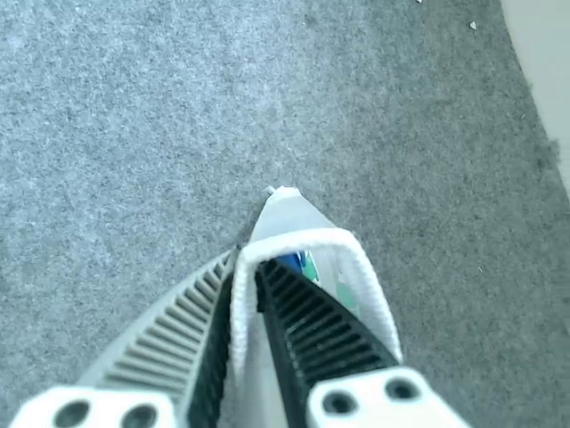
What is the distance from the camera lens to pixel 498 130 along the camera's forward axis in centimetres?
35.7

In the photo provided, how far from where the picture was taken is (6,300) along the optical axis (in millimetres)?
237

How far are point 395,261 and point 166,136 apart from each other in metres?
0.193

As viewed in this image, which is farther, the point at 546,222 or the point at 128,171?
the point at 546,222

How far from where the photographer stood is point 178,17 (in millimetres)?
290

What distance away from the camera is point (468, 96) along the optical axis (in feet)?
1.160

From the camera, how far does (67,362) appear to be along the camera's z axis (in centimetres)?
24.1

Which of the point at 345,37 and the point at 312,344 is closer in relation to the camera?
the point at 312,344

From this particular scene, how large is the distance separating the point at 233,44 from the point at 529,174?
0.278 metres

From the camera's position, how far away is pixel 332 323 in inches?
3.56

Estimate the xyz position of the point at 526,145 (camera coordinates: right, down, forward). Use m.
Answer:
(0.218, -0.064, 0.363)

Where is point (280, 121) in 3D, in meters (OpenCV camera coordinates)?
(-0.003, -0.072, 0.300)

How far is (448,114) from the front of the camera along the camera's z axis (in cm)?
34.5

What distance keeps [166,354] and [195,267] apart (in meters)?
0.186

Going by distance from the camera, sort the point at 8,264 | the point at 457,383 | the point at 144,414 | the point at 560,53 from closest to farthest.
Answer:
the point at 144,414 → the point at 8,264 → the point at 457,383 → the point at 560,53

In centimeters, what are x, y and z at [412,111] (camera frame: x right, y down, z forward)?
(10.7, -8.8, 33.6)

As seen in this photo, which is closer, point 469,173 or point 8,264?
point 8,264

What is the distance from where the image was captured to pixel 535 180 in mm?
360

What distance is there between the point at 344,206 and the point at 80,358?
0.664 feet

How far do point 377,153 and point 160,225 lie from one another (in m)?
0.174

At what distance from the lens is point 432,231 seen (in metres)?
0.324

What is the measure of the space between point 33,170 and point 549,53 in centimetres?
44.7

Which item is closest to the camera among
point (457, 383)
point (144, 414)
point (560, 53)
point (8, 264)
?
point (144, 414)
